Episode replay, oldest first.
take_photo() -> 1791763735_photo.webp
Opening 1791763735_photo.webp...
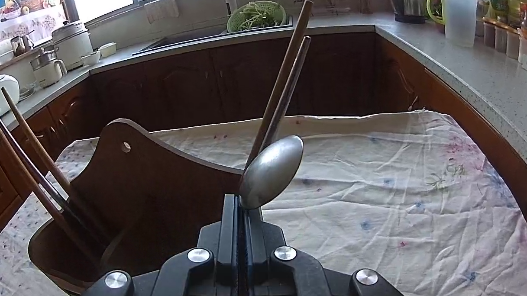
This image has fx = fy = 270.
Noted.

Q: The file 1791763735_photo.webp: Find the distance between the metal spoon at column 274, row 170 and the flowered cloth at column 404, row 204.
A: Looks like 24 cm.
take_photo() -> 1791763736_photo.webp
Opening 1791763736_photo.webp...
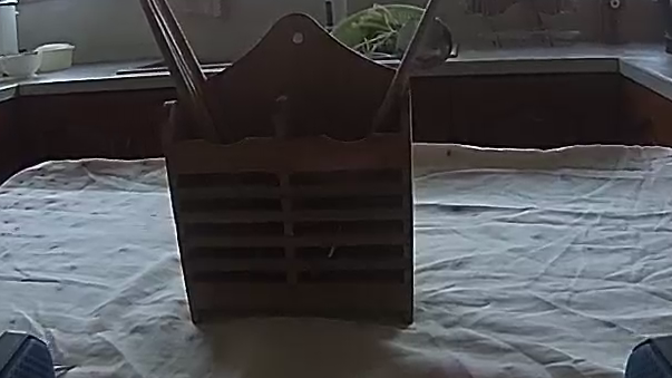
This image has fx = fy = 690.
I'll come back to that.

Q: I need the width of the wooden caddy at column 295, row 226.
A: Looks like 14 cm.
